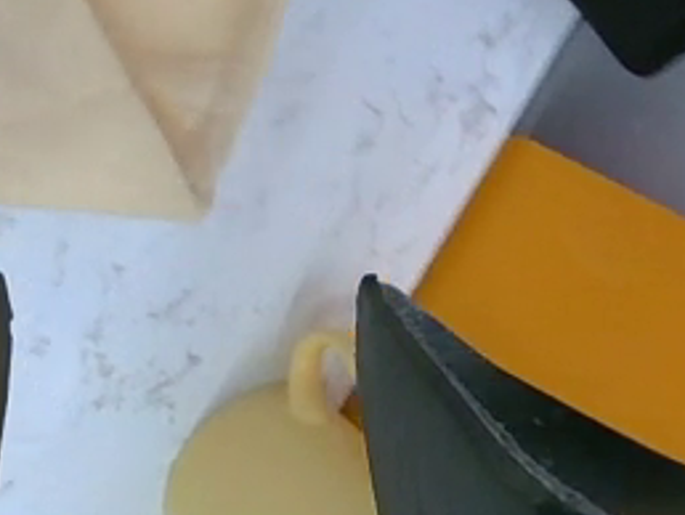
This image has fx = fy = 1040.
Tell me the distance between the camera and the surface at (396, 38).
0.368 metres
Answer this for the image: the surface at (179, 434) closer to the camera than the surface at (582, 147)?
Yep
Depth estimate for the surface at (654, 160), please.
0.464 metres
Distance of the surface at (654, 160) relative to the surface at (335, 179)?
0.159 metres
